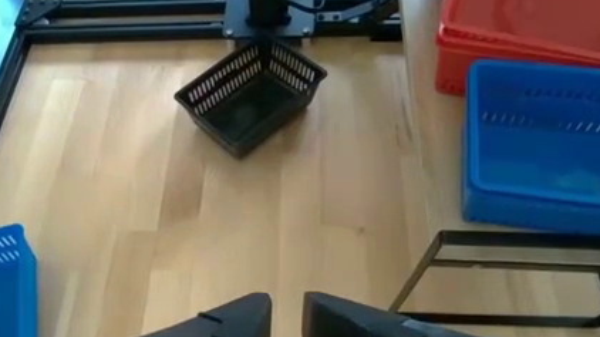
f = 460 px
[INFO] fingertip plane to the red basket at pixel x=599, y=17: 32.8 cm
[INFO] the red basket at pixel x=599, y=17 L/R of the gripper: right
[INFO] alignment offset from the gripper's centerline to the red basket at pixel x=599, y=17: right: 28.9 cm / up: 9.6 cm
